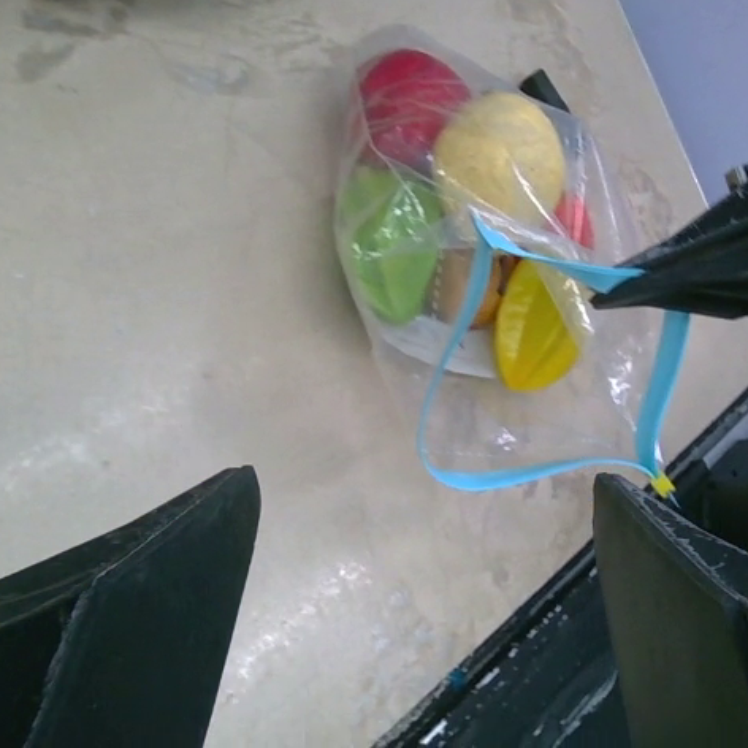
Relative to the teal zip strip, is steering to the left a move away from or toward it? away from
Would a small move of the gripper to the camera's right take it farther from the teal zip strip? no
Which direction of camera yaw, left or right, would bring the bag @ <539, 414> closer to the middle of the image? right
